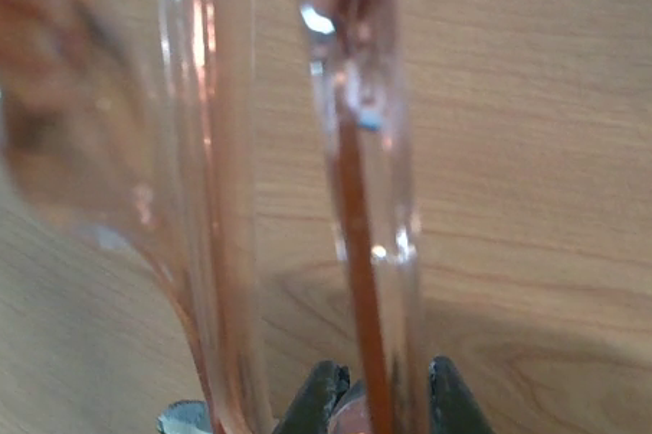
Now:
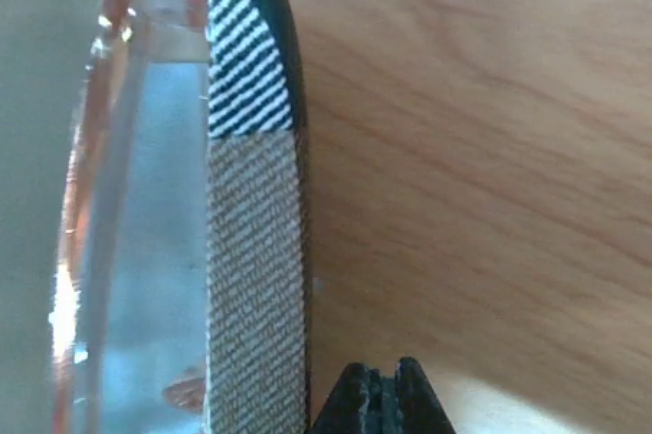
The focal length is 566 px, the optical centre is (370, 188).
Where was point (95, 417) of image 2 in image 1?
out of view
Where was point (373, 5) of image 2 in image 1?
[505, 375]
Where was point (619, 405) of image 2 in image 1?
out of view
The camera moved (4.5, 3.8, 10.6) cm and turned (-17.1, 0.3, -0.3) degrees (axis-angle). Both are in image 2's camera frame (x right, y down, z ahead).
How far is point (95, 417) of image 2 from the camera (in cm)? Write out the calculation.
Match in image 1: out of view, so can't triangulate
Depth ≈ 12.6 cm
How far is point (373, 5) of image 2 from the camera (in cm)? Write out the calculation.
Match in image 1: (505, 375)
Lens distortion: small
Corrected for the turn = (505, 375) rotated by (17.1, -0.3, 0.3) degrees = (495, 200)
Parallax in y = 200 - 5 = 195 px
Pixels from centre = 200 - 188 = 12 px
Depth = (focal length × move down - pixels from centre × move ahead) / parallax = (566 × 3.8 - 12 × 10.6) / 195 = (2150.8 - 127.2) / 195 = 2023.6 / 195 = 10.4 cm
